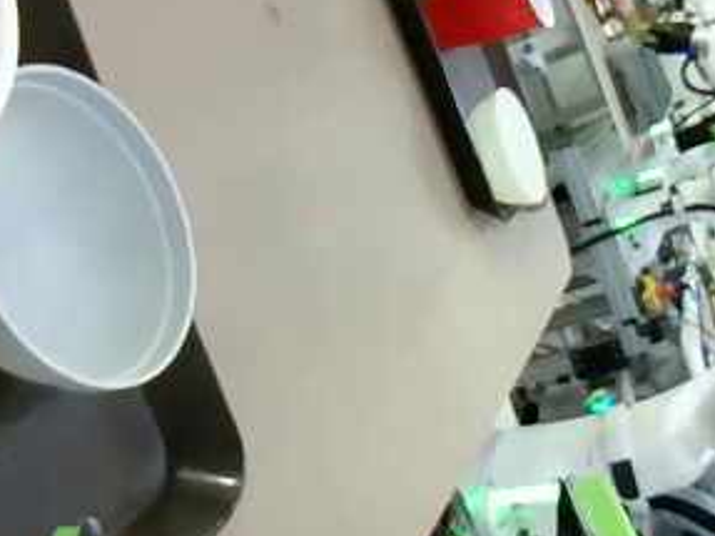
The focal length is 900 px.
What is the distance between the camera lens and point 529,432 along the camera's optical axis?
105.5cm

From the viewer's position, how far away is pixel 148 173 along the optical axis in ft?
1.119

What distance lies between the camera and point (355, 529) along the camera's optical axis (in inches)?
19.52

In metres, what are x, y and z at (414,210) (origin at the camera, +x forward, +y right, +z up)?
(0.718, 0.046, 0.045)

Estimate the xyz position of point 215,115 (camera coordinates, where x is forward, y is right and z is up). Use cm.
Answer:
(48.5, -7.7, 8.3)

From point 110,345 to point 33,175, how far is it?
7.0cm

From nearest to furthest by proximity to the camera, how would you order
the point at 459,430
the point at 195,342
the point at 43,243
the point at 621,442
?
the point at 43,243
the point at 195,342
the point at 459,430
the point at 621,442

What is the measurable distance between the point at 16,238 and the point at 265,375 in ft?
0.572

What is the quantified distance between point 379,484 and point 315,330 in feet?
0.339

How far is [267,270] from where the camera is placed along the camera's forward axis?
48.8 cm

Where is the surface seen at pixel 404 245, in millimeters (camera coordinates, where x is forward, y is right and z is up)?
(677, 36, 16)

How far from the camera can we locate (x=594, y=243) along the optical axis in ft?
8.726

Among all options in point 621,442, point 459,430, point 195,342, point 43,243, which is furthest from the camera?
point 621,442

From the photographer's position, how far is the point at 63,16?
0.347m

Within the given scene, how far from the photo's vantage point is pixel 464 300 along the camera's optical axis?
2.504 feet

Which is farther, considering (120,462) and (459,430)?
(459,430)

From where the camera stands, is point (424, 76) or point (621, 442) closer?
point (424, 76)

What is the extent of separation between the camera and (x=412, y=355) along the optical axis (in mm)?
630

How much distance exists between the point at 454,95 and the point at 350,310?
33.4cm

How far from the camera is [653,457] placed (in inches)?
38.99

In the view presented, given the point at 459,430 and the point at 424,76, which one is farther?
the point at 424,76

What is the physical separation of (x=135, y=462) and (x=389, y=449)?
237mm

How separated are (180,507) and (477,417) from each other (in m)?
0.390
